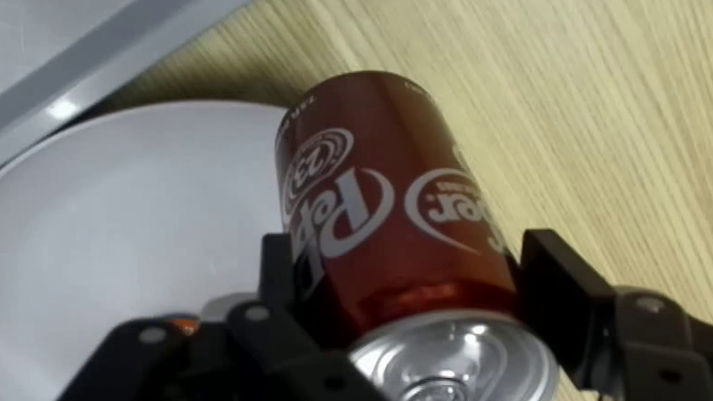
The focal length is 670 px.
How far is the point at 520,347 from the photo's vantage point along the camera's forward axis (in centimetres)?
14.1

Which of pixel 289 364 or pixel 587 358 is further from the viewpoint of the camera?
pixel 587 358

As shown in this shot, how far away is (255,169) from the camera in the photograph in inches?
11.64

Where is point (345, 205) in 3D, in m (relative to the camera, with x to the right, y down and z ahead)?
(-0.003, 0.001, 0.159)

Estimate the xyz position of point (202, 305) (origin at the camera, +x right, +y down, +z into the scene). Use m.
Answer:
(-0.079, 0.054, 0.335)

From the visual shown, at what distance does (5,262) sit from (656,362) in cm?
28.2

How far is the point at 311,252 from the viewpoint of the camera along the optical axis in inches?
6.13

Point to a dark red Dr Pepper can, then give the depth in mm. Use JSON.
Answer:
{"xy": [381, 196], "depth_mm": 157}

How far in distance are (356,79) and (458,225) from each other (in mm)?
70

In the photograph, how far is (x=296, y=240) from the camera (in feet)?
0.541

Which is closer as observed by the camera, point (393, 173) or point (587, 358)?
point (587, 358)

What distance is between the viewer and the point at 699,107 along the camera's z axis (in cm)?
32.5

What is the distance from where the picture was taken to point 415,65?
11.28 inches

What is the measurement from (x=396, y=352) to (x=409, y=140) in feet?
0.206

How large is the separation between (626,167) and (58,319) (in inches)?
11.35

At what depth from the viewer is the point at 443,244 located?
14.5 cm

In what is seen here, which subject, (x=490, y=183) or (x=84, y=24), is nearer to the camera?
(x=84, y=24)

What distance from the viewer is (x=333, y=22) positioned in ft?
0.882
